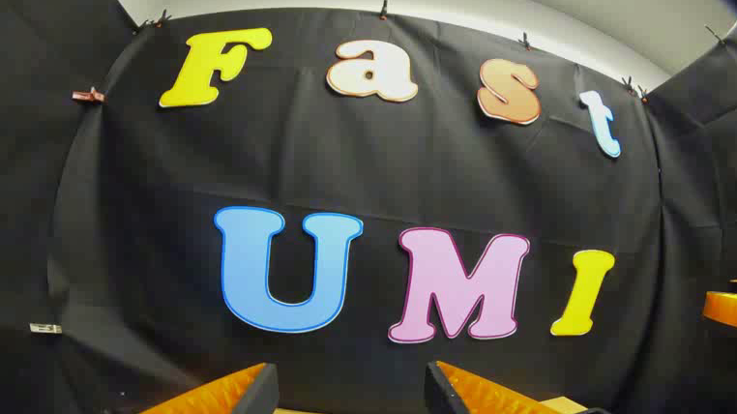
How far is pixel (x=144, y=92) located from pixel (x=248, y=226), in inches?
22.4 inches
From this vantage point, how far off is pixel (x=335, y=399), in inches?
25.6 inches
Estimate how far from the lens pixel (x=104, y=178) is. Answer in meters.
0.615 meters
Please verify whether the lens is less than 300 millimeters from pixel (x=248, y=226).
No
